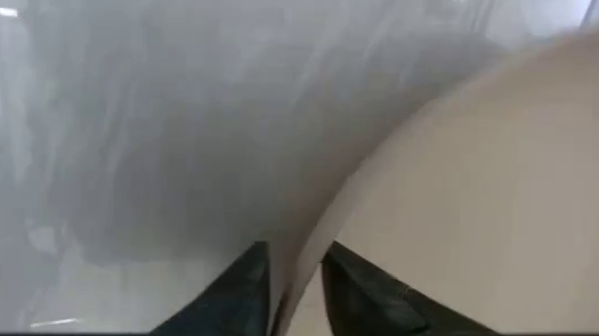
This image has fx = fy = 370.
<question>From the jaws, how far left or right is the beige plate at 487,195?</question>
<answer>right 7.3 cm</answer>
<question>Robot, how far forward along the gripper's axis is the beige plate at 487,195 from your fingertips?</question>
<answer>3.2 cm</answer>
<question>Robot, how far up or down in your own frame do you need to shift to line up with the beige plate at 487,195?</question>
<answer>up 1.0 cm</answer>
